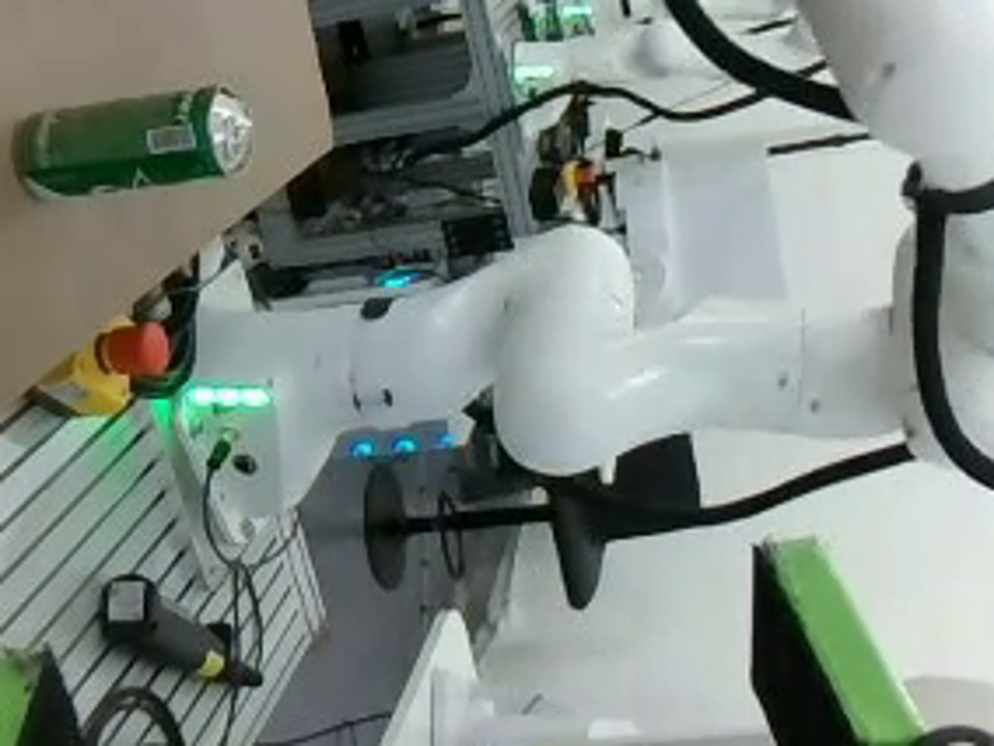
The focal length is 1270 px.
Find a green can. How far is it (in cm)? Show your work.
Position in the image: (180, 134)
Edge pixels: (129, 101), (140, 187)
Size in the image = sqrt((140 - 129)^2 + (187 - 101)^2) = 87 px
Real size ≈ 4.9 cm
Depth = focal length * real size / size in the image = 1270 * 4.9 / 87 = 71.5 cm
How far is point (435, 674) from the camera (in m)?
1.385
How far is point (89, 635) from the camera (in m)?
0.941
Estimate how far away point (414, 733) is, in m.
1.291
